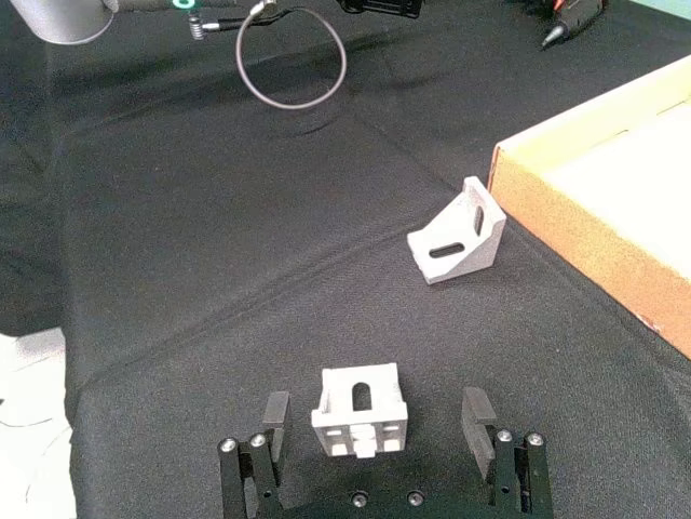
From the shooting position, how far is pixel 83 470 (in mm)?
193

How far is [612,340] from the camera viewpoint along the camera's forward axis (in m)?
0.21

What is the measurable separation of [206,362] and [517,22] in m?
0.46

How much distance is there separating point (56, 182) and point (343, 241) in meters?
0.24

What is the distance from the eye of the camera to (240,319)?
9.31 inches

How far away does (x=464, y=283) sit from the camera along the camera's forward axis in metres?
0.24

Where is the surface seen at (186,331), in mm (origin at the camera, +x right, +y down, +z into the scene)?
(-87, 39, 235)

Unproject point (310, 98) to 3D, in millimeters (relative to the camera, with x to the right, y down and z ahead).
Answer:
(-31, -144, 380)

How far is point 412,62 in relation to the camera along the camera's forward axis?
16.12 inches

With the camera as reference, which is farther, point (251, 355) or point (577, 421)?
point (251, 355)

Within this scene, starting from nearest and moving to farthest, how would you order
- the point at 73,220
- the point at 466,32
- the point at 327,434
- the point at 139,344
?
the point at 327,434 < the point at 139,344 < the point at 73,220 < the point at 466,32

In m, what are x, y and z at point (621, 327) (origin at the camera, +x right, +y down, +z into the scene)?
(0.141, 0.034, 0.214)

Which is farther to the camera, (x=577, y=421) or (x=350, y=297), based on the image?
(x=350, y=297)

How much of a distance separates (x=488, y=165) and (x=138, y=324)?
25.1 centimetres

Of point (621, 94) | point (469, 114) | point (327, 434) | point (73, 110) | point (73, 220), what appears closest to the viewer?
point (327, 434)

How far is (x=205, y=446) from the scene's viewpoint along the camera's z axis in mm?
194

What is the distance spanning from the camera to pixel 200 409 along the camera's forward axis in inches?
8.08

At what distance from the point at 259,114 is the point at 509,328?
0.27m

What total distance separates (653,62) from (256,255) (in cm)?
38.9

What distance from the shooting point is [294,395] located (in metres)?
0.21

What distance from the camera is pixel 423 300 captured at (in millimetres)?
235

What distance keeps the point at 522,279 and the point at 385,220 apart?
90 millimetres

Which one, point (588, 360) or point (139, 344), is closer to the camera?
point (588, 360)
